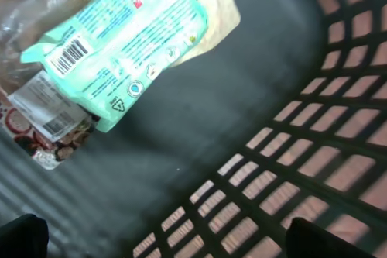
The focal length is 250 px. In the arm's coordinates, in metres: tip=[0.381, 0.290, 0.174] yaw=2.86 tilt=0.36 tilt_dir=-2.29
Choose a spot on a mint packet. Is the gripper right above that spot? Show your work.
Mint packet: pixel (108, 53)
Where the gripper would land: (137, 155)
Offset right in the picture: about -0.024 m
Offset up in the picture: about 0.083 m
Picture right, in the arm's axes = (cos(yaw), sin(yaw)) = (cos(2.86), sin(2.86)) = (-0.961, 0.278)
Picture up, in the arm's axes = (-sin(yaw), cos(yaw)) = (-0.278, -0.961)
Move = offset right * picture right + offset up * picture up = -0.024 * (-0.961, 0.278) + 0.083 * (-0.278, -0.961) = (0.000, -0.086) m
New position = tip + move = (0.381, 0.290) + (0.000, -0.086) = (0.381, 0.204) m
Distance to move = sqrt(0.000^2 + (-0.086)^2) = 0.086 m
Lined up (within 0.02 m)? 0.086 >= 0.02, so no
